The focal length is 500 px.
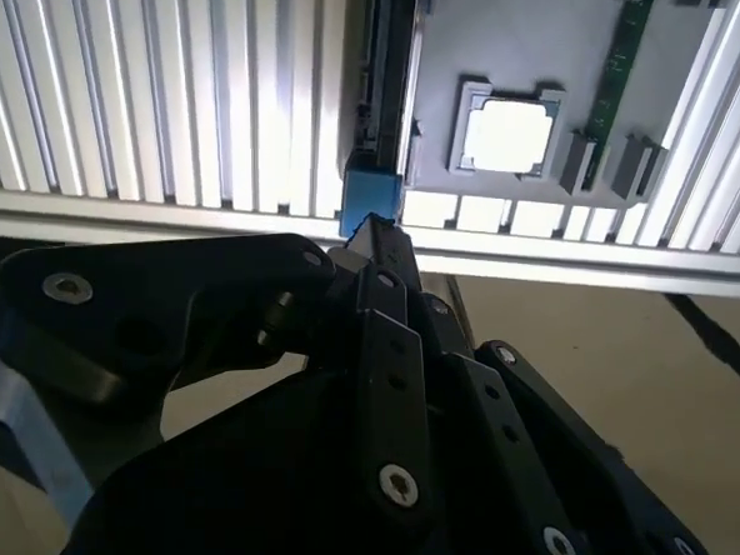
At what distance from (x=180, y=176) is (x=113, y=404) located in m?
0.308

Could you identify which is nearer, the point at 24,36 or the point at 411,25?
the point at 411,25

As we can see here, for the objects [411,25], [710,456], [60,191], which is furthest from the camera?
[710,456]

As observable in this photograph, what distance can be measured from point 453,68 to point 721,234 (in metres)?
0.235

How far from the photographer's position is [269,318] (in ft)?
0.347

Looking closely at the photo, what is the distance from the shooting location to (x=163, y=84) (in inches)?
12.25

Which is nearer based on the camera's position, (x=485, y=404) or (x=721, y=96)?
(x=485, y=404)

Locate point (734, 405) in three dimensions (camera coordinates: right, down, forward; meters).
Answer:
(1.130, 0.397, 1.544)

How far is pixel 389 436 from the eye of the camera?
73 millimetres

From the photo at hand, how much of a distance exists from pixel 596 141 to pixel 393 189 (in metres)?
0.184

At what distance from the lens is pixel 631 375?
4.855 ft

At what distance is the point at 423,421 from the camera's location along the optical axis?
8.0cm

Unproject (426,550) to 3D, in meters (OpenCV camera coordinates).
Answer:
(0.007, 0.035, 0.064)

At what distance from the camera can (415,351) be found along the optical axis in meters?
0.097

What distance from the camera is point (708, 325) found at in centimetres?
81.3

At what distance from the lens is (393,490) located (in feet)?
0.213

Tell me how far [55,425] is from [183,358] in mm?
18

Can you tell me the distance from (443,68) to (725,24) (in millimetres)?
164

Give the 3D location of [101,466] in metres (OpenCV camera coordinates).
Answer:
(-0.035, 0.024, 0.063)

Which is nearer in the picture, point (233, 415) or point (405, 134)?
point (233, 415)

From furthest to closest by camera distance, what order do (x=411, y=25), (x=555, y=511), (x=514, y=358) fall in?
(x=411, y=25)
(x=514, y=358)
(x=555, y=511)

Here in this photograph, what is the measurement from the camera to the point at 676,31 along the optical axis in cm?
28.0

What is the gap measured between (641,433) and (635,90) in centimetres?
161.0
